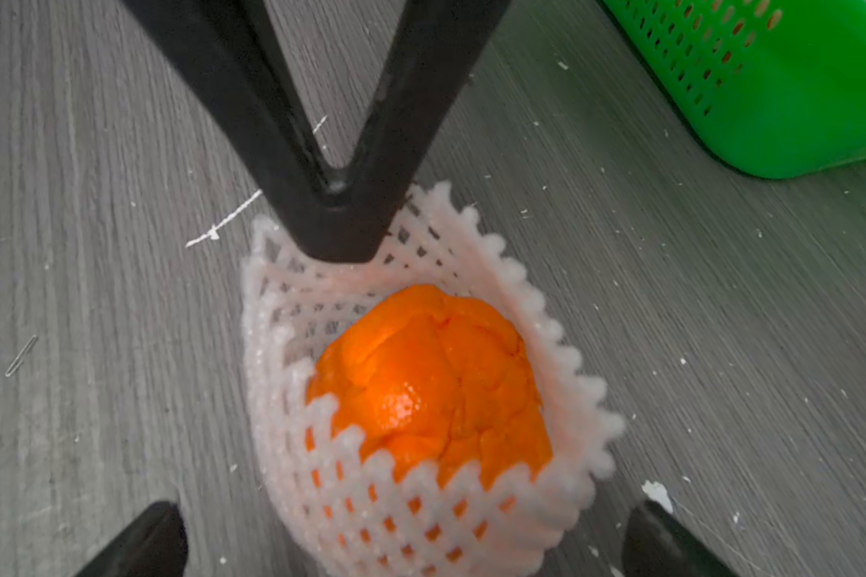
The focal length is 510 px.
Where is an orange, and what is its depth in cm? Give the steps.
Location: (428, 374)
Edges: (381, 450), (522, 338)
Apparent span = √((522 - 381)² + (450 - 338)²) = 180 px
Actual span ≈ 4.1 cm
Distance from the camera = focal length × actual span / apparent span = 510 × 4.1 / 180 = 11.6 cm
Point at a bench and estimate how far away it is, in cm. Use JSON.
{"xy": [813, 405], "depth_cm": 19.1}
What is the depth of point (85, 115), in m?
0.201
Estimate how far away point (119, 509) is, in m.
0.139
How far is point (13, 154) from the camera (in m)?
0.188
